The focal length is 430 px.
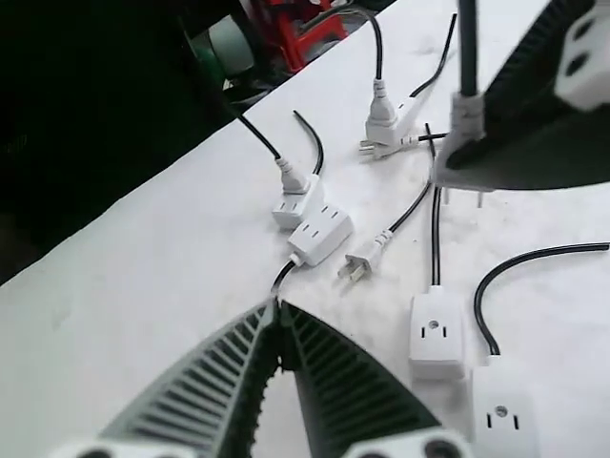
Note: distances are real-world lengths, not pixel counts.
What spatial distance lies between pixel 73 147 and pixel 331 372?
526mm

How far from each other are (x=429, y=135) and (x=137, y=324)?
30.1 cm

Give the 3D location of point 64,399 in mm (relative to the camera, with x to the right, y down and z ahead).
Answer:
(-196, 137, 351)

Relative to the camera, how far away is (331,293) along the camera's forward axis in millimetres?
316

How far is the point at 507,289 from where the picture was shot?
0.268m

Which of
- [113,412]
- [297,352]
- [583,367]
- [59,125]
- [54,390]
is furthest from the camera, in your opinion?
[59,125]

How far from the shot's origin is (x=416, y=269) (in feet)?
0.988

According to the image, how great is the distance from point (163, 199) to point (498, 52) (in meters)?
0.378

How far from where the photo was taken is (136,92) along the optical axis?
0.546 meters

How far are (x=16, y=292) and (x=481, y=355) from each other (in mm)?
483

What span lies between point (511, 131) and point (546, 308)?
146 mm

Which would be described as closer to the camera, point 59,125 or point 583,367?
point 583,367

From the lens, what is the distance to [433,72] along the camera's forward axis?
44.2cm

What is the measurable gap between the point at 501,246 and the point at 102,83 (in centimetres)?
47.0

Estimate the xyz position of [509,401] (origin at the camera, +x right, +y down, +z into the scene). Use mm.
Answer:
(101, 85, 214)

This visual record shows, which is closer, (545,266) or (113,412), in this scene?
(545,266)

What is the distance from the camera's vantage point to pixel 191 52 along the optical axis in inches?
23.30

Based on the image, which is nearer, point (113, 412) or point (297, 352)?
point (297, 352)

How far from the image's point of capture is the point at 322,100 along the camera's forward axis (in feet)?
1.587

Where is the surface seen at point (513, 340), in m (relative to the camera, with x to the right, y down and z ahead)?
(0.119, 0.063, 0.248)

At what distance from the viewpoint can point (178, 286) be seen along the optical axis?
383mm

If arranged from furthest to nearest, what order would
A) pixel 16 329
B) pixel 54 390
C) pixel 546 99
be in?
pixel 16 329, pixel 54 390, pixel 546 99

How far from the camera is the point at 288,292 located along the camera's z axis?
331 millimetres
